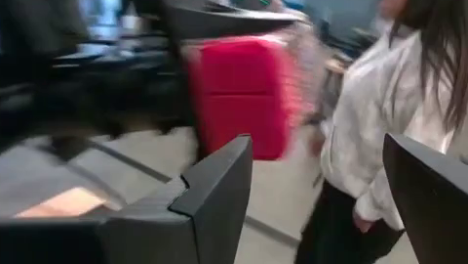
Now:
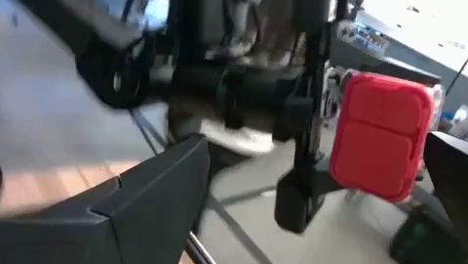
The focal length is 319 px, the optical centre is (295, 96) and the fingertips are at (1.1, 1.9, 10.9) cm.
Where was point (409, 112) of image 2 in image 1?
[260, 69]
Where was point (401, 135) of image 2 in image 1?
[261, 95]
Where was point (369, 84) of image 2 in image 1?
[213, 52]
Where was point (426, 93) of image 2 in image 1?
[268, 44]
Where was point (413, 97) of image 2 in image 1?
[257, 52]
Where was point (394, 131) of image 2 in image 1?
[253, 93]
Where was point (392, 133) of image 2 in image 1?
[252, 95]
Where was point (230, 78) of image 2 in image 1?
[92, 85]
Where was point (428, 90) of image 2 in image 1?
[273, 38]
